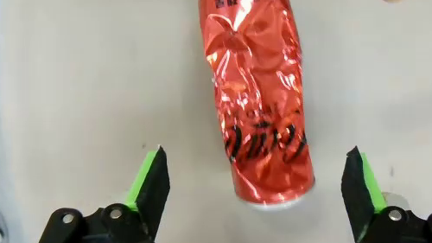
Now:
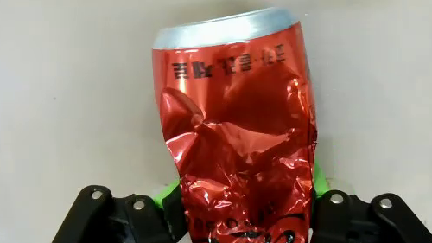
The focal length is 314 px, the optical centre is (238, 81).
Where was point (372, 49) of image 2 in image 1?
[337, 20]
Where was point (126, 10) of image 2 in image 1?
out of view
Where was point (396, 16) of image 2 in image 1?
out of view
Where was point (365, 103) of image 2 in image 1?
[333, 58]
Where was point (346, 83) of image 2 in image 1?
[319, 43]
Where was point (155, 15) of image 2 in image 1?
out of view
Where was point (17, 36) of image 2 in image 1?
[76, 2]
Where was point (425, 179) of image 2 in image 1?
[385, 125]
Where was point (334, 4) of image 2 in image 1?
out of view
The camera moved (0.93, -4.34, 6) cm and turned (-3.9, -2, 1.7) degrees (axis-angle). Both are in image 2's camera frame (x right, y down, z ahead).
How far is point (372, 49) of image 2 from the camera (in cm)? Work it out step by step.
Same point in image 1: (337, 20)
Lens distortion: too large to triangulate
Estimated depth: about 14.5 cm
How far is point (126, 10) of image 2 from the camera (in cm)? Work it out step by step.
Same point in image 1: out of view, so can't triangulate
Estimated depth: about 14.2 cm
